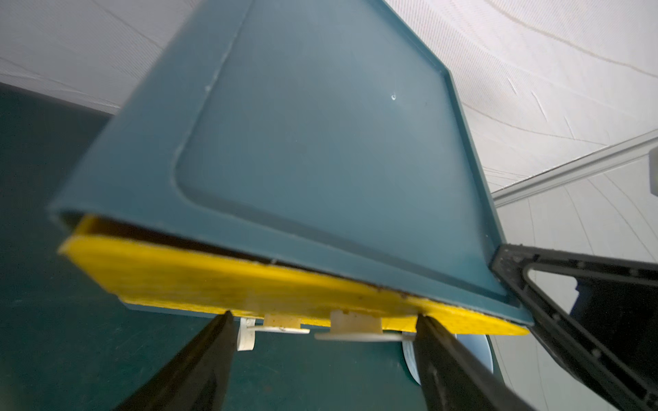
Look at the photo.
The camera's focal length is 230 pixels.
Comparing how far the surface at (592, 167) and the surface at (438, 225) are from the camera, the farther is the surface at (592, 167).
Comparing how far the surface at (542, 120) and the surface at (535, 232) are from the camera, the farther is the surface at (535, 232).
Comparing how far the surface at (271, 155) and the surface at (110, 90) are from the camera, the farther is the surface at (110, 90).
The surface at (540, 229) appears at a camera distance of 503 mm.
The distance separating the surface at (438, 225) and the surface at (535, 232) is roughly 579 mm.
The direct distance between the surface at (540, 229) and the surface at (542, 120) works out to 282 mm.
